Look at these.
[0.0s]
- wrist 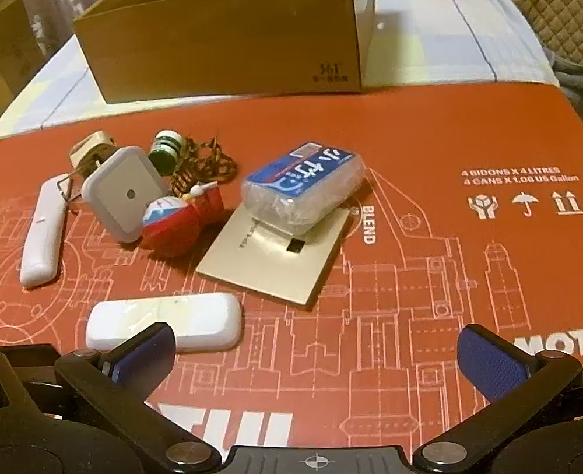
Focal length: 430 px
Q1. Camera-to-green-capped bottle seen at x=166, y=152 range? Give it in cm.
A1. 38.5 centimeters.

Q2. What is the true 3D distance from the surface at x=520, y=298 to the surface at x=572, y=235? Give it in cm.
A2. 7.6 centimeters.

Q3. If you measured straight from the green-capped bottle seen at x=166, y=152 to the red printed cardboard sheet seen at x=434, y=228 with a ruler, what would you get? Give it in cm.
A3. 24.4 centimeters.

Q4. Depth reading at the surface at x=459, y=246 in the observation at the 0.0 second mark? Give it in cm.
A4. 29.3 centimeters.

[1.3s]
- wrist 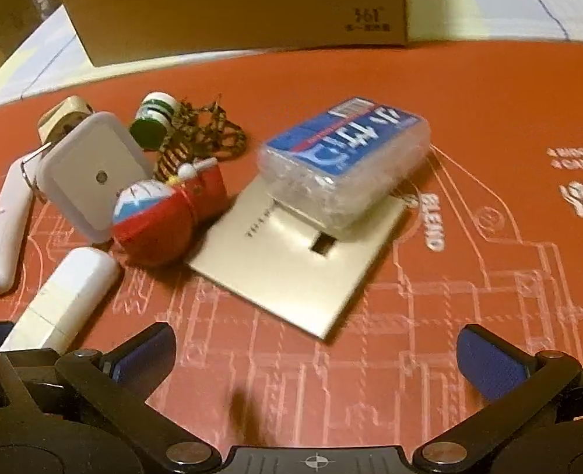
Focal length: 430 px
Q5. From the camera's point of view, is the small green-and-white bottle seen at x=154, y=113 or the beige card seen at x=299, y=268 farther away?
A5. The small green-and-white bottle.

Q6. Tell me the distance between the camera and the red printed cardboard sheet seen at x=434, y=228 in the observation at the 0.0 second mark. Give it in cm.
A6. 30.9 centimeters.

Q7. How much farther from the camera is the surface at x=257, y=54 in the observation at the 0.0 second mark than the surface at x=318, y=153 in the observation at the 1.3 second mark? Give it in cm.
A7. 22.1 centimeters.

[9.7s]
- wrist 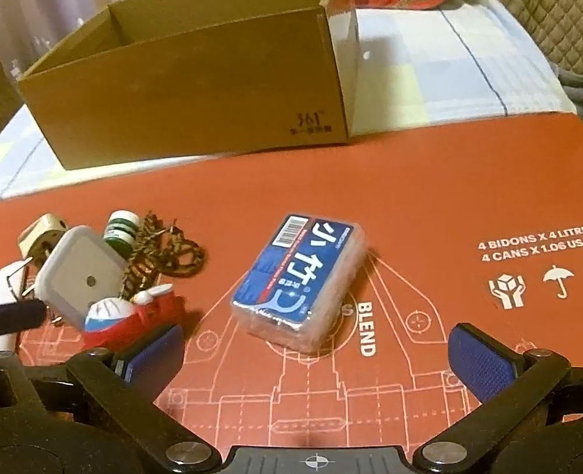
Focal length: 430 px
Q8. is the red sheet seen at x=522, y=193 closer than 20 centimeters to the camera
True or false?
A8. False.

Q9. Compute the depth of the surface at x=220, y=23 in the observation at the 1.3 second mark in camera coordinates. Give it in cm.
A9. 35.1 centimeters.

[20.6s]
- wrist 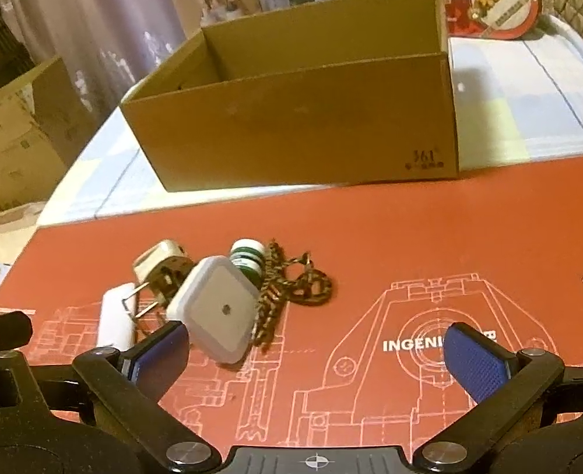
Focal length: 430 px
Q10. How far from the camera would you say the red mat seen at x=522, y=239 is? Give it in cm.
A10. 31.7 centimeters.

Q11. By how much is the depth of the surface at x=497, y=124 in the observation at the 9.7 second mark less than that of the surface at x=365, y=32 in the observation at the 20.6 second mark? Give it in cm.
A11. 14.5 centimeters.

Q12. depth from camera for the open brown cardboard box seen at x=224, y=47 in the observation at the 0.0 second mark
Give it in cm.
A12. 42.7 centimeters.

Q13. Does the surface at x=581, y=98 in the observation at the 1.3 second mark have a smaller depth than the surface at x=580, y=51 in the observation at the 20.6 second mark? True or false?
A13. True.

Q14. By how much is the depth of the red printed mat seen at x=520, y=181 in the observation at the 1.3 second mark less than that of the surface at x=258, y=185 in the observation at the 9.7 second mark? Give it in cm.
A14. 14.5 centimeters.

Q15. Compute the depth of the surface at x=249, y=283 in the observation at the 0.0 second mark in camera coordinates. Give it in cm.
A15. 29.7 centimeters.

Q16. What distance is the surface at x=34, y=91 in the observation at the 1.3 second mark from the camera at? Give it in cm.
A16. 43.2 centimeters.

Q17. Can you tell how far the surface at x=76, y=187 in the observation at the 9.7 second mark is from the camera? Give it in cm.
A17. 44.0 centimeters.

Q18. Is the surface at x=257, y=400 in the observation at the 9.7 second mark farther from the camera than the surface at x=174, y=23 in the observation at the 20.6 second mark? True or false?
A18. False.

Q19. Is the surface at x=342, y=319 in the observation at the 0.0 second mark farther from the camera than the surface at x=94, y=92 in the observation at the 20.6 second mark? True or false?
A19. False.

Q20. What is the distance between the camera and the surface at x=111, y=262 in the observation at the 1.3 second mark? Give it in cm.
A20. 23.3 centimeters.

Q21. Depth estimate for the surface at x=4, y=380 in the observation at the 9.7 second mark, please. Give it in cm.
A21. 7.2 centimeters.

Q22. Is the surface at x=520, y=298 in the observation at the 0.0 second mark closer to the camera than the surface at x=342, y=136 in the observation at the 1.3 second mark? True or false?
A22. False.

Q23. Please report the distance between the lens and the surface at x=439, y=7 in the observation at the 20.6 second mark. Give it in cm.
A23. 39.6 centimeters.

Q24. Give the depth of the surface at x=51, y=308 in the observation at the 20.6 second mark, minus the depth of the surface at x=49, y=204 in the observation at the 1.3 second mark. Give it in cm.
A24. 13.0 centimeters.

